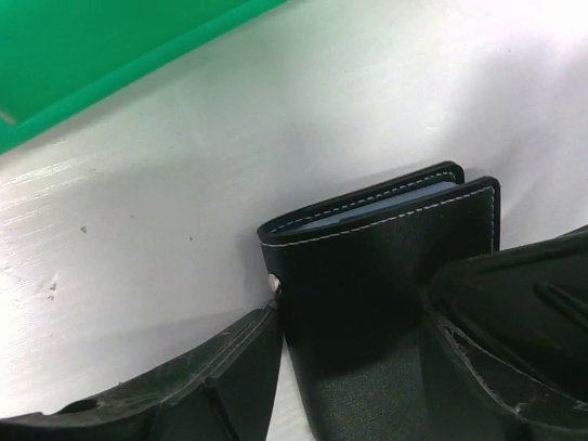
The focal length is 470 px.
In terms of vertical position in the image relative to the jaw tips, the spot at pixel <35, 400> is further down.
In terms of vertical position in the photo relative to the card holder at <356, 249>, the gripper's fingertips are further down.
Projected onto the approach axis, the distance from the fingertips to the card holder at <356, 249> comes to 1.0 cm.
